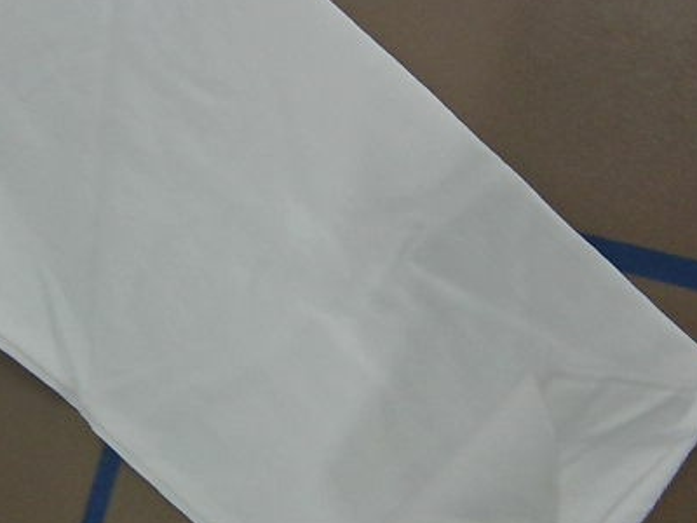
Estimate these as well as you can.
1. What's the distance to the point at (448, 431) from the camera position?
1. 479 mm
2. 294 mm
2.
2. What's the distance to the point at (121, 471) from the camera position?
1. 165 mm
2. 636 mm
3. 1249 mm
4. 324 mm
4.
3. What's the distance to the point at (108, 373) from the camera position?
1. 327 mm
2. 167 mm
1.
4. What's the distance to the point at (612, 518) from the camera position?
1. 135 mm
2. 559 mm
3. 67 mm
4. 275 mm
4.
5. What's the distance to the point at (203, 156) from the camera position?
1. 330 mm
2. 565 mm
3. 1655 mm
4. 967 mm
1.
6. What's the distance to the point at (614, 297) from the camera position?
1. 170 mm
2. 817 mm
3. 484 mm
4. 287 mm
4.
